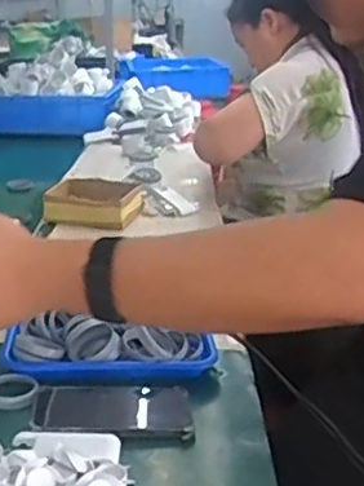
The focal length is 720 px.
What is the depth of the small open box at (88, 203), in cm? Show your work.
Edge pixels: (43, 196), (143, 207)
True span ≈ 19.6 cm
Span in pixels = sqrt((143 - 43)^2 + (207 - 196)^2) = 101 px
Depth = focal length * true span / span in pixels = 720 * 19.6 / 101 = 139.7 cm
